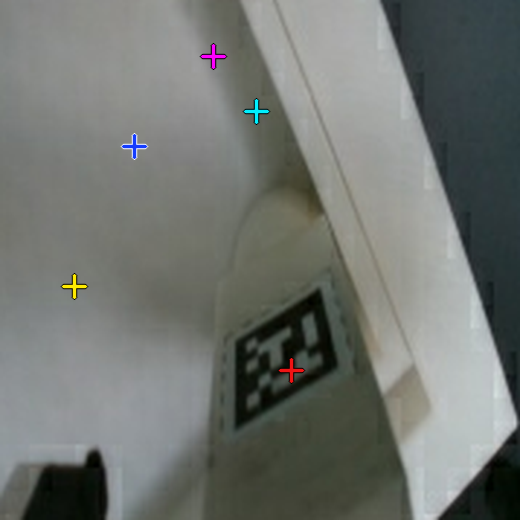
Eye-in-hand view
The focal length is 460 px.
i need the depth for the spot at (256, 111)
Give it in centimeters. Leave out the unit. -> 14.1
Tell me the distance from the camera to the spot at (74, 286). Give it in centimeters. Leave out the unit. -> 15.3
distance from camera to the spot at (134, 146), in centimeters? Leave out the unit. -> 14.3
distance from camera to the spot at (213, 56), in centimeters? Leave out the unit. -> 13.8
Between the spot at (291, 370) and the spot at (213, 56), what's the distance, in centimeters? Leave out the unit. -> 7.0
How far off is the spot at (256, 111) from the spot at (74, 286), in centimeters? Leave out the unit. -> 6.9
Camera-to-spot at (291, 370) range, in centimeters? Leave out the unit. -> 8.9
